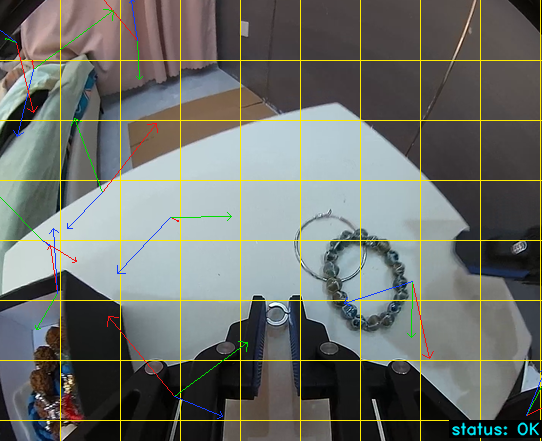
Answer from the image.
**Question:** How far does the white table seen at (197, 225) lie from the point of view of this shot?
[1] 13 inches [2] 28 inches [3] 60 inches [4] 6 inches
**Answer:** [4] 6 inches

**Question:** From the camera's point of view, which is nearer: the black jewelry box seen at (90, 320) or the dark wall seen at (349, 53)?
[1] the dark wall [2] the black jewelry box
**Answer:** [2] the black jewelry box

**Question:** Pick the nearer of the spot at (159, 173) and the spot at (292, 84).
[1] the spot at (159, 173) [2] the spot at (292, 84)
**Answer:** [1] the spot at (159, 173)

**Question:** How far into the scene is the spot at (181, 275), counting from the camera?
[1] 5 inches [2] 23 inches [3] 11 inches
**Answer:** [1] 5 inches

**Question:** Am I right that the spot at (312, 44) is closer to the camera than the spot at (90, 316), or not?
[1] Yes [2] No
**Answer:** [2] No

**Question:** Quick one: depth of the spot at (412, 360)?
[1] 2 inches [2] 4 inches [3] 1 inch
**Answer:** [2] 4 inches

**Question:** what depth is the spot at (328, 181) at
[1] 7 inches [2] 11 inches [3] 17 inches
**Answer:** [1] 7 inches

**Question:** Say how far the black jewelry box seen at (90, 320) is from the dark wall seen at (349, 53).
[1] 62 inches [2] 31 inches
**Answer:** [2] 31 inches

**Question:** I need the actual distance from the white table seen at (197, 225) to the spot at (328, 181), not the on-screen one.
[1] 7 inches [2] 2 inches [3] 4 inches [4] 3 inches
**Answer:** [3] 4 inches

